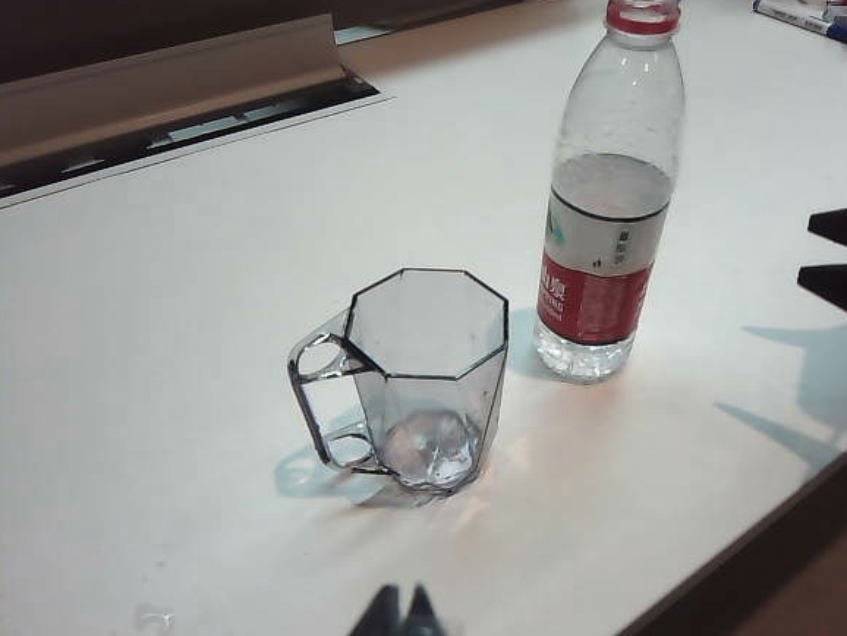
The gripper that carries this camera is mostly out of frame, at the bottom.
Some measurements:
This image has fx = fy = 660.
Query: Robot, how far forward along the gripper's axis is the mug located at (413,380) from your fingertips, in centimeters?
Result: Estimated 18.5 cm.
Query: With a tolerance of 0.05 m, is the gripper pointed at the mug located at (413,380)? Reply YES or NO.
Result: NO.
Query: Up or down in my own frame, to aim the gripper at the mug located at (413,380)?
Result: Shift down.
